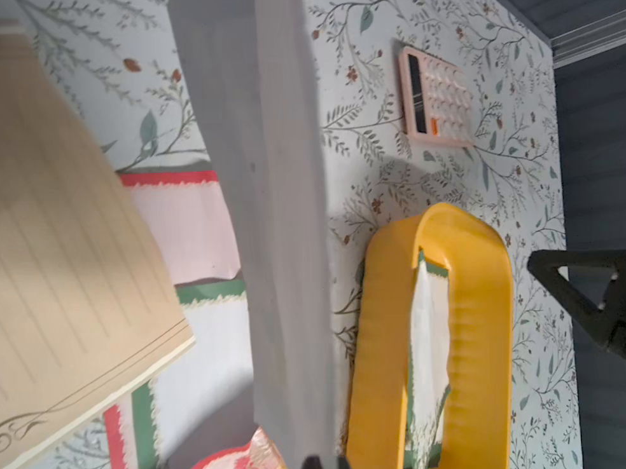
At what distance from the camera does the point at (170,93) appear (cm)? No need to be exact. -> 27
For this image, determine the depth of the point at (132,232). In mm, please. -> 240
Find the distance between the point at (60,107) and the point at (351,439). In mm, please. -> 287
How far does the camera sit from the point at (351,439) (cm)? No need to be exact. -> 33
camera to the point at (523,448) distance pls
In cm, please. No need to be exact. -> 54
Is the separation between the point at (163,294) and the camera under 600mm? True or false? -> True
